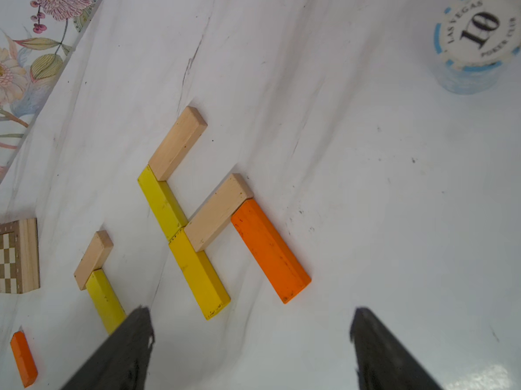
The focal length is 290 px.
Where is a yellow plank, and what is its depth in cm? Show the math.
Position in the image: (163, 203)
Edges: (145, 168), (177, 230)
Span in pixels = sqrt((177 - 145)^2 + (230 - 168)^2) = 70 px
True span: about 8.5 cm
Distance = focal length * true span / span in pixels = 290 * 8.5 / 70 = 35.2 cm
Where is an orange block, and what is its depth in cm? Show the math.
Position in the image: (289, 278)
Edges: (255, 259), (282, 240)
Span in pixels = sqrt((282 - 255)^2 + (259 - 240)^2) = 33 px
True span: about 3.1 cm
Distance = focal length * true span / span in pixels = 290 * 3.1 / 33 = 27.2 cm
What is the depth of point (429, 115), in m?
0.218
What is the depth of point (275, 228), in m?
0.282
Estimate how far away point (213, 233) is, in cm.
30.6
